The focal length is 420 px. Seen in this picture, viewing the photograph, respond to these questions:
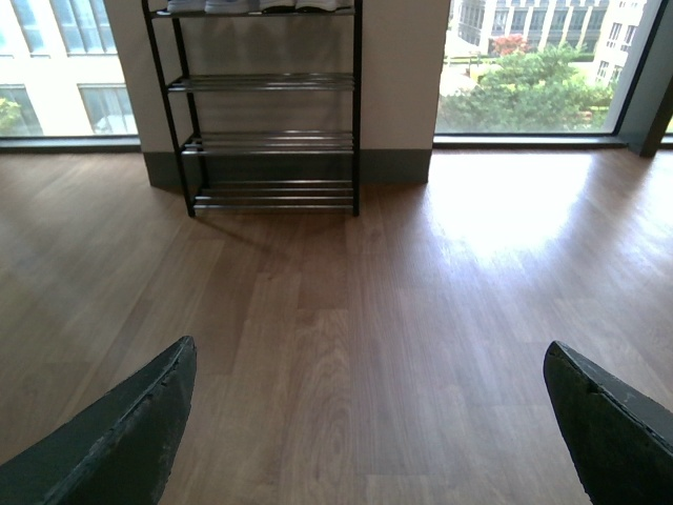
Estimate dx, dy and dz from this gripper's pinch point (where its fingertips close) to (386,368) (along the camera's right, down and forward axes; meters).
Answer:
(0.080, 0.174, 0.638)

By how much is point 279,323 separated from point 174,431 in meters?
0.762

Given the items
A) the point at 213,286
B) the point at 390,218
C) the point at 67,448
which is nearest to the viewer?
the point at 67,448

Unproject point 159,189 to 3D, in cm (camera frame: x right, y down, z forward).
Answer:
(-60.4, -23.0, 141.9)

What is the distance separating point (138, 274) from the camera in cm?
99.0

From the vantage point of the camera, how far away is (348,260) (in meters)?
1.029

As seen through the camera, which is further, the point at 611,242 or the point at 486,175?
the point at 486,175

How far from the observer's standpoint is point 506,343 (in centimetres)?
78.3

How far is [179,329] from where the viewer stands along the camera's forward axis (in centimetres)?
82.7

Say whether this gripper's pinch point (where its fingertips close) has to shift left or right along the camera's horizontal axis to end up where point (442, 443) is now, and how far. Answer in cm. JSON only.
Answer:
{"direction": "right", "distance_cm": 14.9}

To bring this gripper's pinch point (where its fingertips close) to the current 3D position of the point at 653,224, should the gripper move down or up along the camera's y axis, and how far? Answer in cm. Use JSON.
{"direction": "up", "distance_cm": 11.4}

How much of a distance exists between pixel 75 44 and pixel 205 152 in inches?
26.88

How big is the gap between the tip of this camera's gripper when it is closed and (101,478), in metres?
0.058

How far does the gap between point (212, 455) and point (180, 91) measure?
39.14 inches

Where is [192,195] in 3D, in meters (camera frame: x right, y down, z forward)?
(-0.471, -0.204, 1.370)

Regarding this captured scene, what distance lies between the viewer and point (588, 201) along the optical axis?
1.281m

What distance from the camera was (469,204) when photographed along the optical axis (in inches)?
50.30

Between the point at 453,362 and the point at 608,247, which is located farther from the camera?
the point at 608,247

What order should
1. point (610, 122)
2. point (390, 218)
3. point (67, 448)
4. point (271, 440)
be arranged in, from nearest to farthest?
point (67, 448) < point (271, 440) < point (390, 218) < point (610, 122)

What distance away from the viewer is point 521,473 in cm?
58.3

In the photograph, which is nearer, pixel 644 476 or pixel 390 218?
pixel 644 476

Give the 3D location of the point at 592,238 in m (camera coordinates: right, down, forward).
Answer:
(0.676, -0.051, 1.098)

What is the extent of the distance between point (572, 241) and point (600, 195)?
0.351 meters

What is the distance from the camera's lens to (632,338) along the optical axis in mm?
791

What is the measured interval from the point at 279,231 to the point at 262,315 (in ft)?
1.167

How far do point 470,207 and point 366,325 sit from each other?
0.625 metres

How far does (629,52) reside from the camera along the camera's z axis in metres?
1.520
